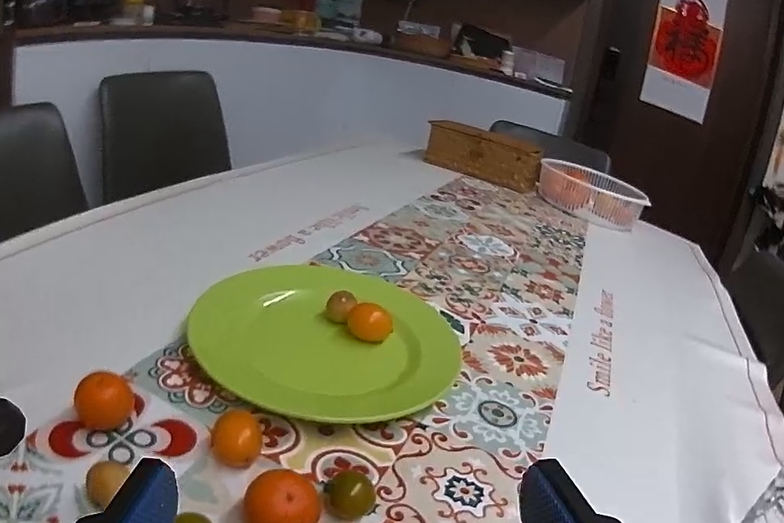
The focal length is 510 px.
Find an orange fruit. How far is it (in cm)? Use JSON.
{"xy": [284, 506], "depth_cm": 23.6}
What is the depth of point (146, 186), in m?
1.092
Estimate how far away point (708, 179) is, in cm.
186.1
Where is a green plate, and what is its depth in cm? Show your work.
Position in the image: (260, 335)
Opposite edges: (189, 316), (458, 373)
Size in the image = √((458 − 189)² + (373 − 316)²) = 275 px
Real size ≈ 21.0 cm
Distance = focal length × real size / size in the image = 510 × 21.0 / 275 = 38.9 cm
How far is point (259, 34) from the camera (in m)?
1.383
